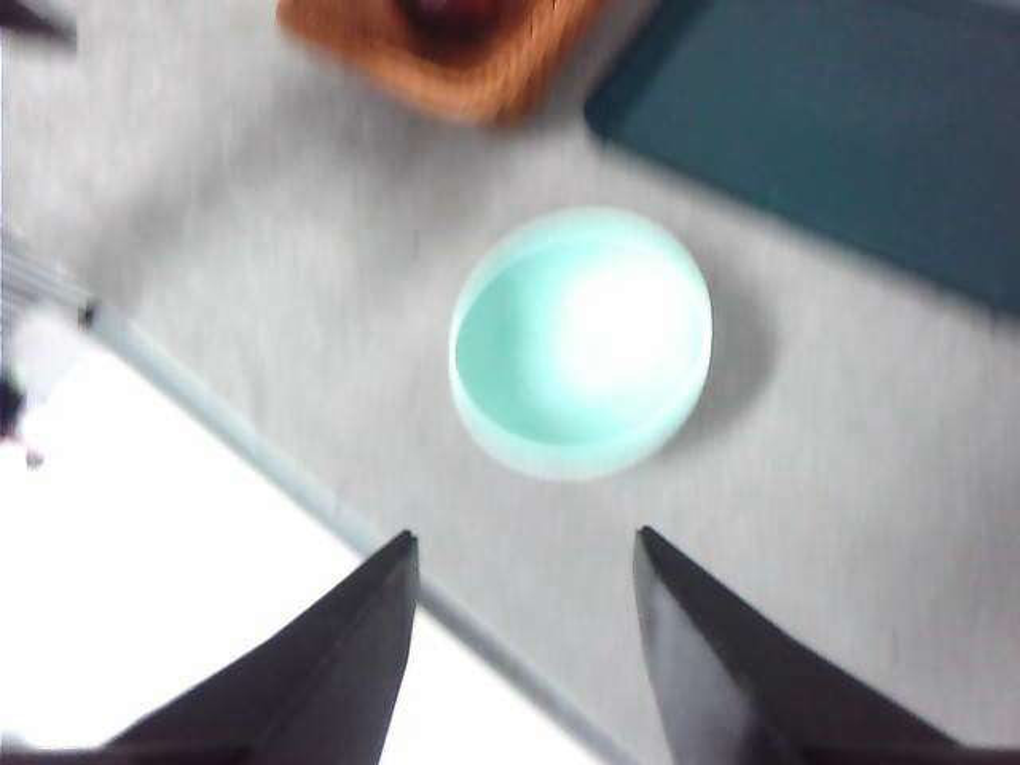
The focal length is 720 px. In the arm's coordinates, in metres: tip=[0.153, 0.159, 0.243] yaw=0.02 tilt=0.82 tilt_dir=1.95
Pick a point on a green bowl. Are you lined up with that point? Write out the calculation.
Green bowl: at (582, 327)
Where the gripper would land, going straight down: (701, 628)
Offset right in the image ≈ -0.047 m
Offset up in the image ≈ 0.150 m
Image right, in the arm's axes = (cos(yaw), sin(yaw)) = (cos(0.02), sin(0.02)) = (1.000, 0.020)
Image up, in the arm's axes = (-sin(yaw), cos(yaw)) = (-0.020, 1.000)
Move = offset right × image right + offset up × image up = -0.047 × (1.000, 0.020) + 0.150 × (-0.020, 1.000) = (-0.050, 0.149) m
Goal = tip + move = (0.153, 0.159) + (-0.050, 0.149) = (0.103, 0.308) m
Length of the move = √((-0.050)² + 0.149²) = 0.157 m
Lined up (within 0.02 m)? 0.157 ≥ 0.02, so no
